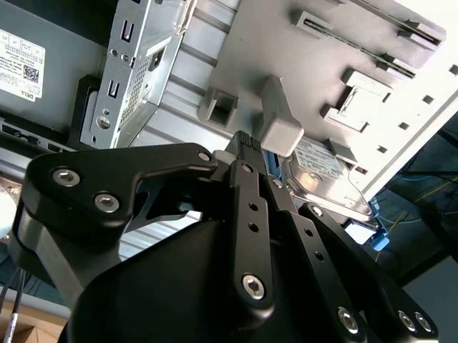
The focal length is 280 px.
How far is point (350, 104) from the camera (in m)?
0.338
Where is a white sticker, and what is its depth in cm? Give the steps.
Location: (21, 56)
Endpoints: (22, 39), (22, 97)
Size in the image = 97 - 39 = 58 px
Physical size ~ 4.1 cm
Distance = focal length * physical size / size in the image = 280 * 4.1 / 58 = 19.8 cm
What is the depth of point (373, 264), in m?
0.098
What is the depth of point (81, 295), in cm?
5.5
